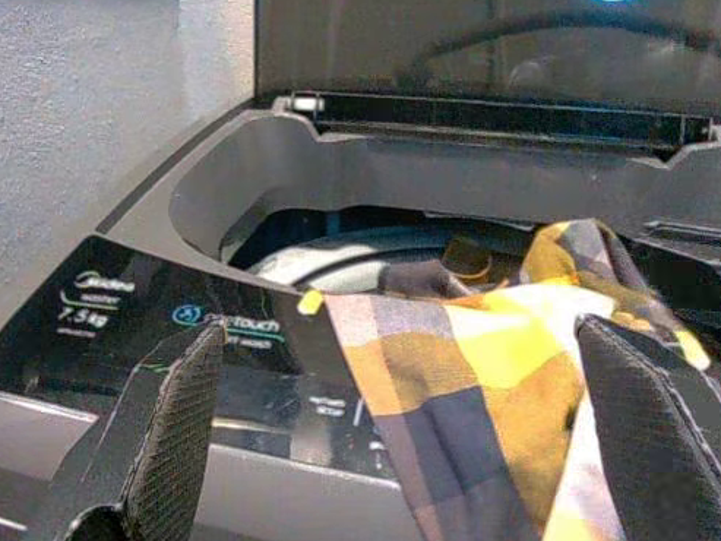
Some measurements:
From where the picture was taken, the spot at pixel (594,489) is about 178 mm away.
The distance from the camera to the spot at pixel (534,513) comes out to 183 mm.
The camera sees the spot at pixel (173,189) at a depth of 358 mm.
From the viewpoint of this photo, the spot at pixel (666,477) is 81 mm away.
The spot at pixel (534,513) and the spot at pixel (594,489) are 19 mm apart.
